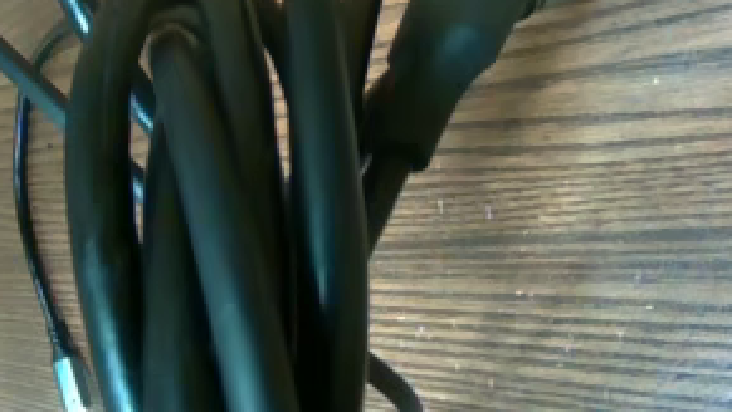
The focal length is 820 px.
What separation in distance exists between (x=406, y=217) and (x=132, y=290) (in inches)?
5.62

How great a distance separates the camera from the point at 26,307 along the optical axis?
0.336 m

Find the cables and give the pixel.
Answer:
(222, 254)

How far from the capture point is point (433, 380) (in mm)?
215

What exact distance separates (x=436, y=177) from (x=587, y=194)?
0.037 m

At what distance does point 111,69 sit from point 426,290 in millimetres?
144

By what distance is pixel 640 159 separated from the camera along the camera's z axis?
0.170 meters

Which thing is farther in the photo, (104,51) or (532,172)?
(532,172)

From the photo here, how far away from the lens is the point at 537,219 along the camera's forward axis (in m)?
0.187

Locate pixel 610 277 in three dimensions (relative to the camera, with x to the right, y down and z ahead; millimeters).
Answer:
(51, 15, 181)

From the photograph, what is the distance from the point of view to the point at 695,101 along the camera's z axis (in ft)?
0.530

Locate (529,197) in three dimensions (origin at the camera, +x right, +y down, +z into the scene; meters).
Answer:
(0.036, -0.002, 0.187)

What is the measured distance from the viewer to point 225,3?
0.081 metres

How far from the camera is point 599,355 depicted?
0.186 m

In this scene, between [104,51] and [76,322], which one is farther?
[76,322]

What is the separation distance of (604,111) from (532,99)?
0.016 meters

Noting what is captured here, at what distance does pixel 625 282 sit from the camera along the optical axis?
0.179m

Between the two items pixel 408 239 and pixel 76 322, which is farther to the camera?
pixel 76 322
